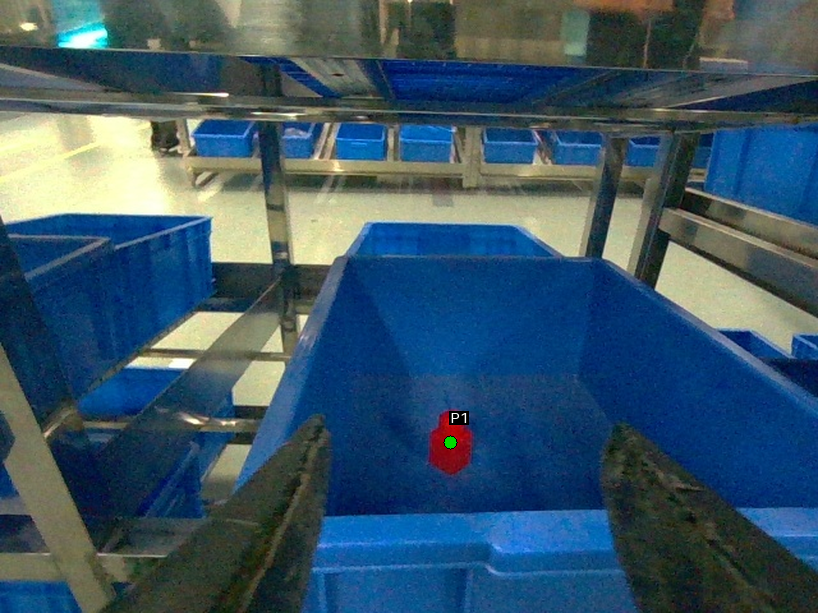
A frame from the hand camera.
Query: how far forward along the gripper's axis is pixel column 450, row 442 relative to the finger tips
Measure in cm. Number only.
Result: 29.3
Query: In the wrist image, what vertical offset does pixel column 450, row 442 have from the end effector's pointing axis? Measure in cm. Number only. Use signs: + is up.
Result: -28.6
